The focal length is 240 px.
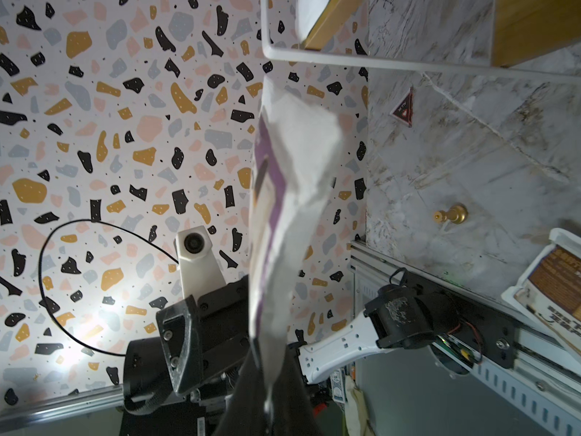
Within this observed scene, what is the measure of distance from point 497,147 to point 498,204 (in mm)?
75

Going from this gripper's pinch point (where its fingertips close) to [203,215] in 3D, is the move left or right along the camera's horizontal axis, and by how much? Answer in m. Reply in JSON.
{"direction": "left", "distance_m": 0.220}

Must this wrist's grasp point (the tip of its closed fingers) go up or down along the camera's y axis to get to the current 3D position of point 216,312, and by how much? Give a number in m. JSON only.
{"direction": "down", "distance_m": 0.031}

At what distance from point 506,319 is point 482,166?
20.5 cm

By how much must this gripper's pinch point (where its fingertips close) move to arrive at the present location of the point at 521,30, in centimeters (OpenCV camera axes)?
(17.9, -18.1, 10.2)

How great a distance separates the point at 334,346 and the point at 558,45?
40.3 centimetres

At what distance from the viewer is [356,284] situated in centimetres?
73.4

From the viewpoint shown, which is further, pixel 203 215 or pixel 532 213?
pixel 203 215

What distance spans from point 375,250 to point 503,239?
0.29 metres

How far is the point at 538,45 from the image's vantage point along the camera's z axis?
0.19 meters

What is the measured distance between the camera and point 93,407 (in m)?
0.55

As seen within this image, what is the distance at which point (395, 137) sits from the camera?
552 mm

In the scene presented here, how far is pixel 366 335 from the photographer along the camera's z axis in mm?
399

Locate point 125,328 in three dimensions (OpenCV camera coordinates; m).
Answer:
(-0.421, 0.263, 0.587)

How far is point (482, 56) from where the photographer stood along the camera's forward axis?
1.249 feet

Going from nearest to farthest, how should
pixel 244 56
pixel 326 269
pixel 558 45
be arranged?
pixel 558 45 → pixel 244 56 → pixel 326 269

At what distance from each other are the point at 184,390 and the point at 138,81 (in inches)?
23.84

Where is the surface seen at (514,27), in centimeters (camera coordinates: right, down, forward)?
(17.0, -13.5, 20.1)

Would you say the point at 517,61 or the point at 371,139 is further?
the point at 371,139

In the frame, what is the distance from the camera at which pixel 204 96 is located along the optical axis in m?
0.58

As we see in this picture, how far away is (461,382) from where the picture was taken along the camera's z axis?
0.45 meters

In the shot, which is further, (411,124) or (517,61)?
(411,124)

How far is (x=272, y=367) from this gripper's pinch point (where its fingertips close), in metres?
0.03

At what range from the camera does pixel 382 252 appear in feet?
2.04

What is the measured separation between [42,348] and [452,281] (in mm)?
899

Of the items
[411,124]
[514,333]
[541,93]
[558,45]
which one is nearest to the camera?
[558,45]

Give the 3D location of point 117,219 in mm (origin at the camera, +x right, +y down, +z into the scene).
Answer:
(-423, 4, 558)
